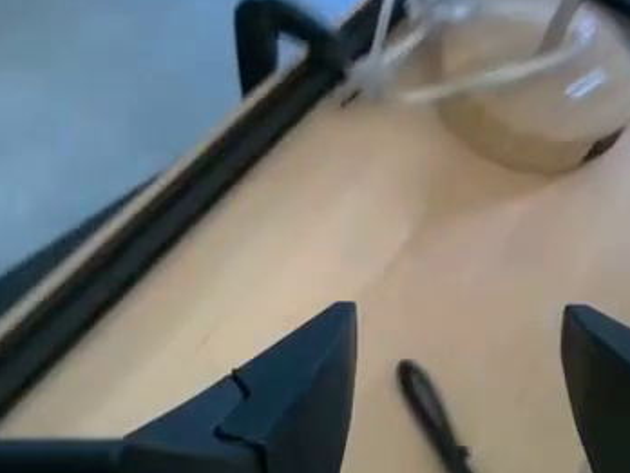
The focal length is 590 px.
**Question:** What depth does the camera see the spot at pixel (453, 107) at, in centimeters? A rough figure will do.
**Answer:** 37 centimeters.

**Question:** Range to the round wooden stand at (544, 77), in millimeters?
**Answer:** About 360 millimeters.

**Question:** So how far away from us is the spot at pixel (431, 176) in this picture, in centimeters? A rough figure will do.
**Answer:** Close to 36 centimeters.

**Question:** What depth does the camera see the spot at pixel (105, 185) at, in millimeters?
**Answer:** Estimated at 1327 millimeters.

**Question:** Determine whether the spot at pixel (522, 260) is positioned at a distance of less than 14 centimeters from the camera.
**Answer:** No.

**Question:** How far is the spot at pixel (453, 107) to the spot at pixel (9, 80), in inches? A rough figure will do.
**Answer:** Roughly 54 inches in a straight line.

